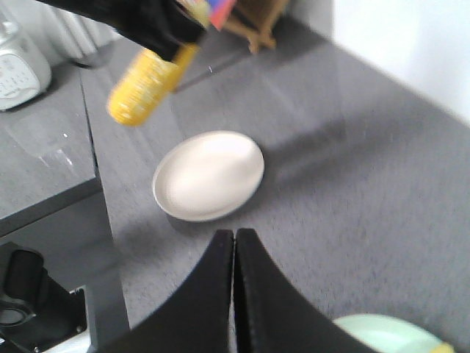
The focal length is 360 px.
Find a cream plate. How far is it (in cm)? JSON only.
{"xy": [211, 173], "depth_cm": 64.3}
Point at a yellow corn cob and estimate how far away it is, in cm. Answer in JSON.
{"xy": [150, 77], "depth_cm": 36.2}
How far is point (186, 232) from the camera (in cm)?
56.9
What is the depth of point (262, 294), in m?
0.078
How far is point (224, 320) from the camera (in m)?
0.068
